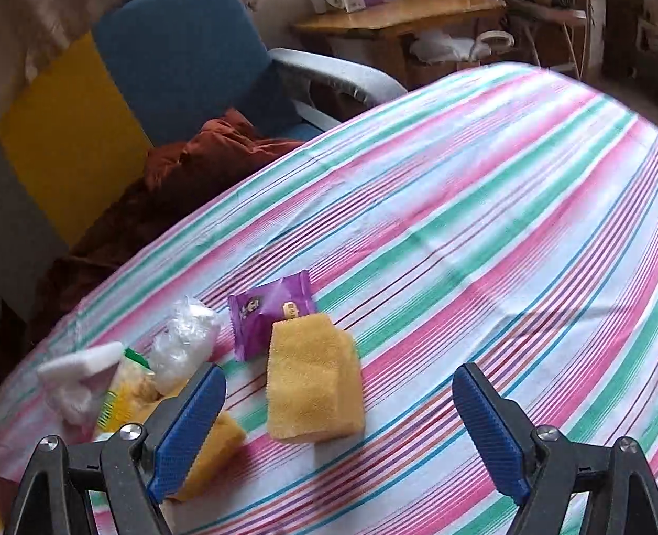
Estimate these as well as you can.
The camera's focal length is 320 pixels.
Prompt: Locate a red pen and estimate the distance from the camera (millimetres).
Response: There isn't a red pen in this view.

Prompt: Can you see the green-yellow snack bag? Yes or no?
Response: Yes

Prompt: Where in the image do you see a purple packet, and how far from the camera (in millimetres)?
Response: (270, 310), 207mm

Prompt: What's the depth to the wooden side table? No need to be exact.
Response: 623mm

Prompt: Where in the image do you see a yellow sponge, and how far from the camera (in millimetres)?
Response: (311, 381), 144mm

Prompt: What is the depth value of pixel (456, 388)? No need to be exact.
Response: 107mm

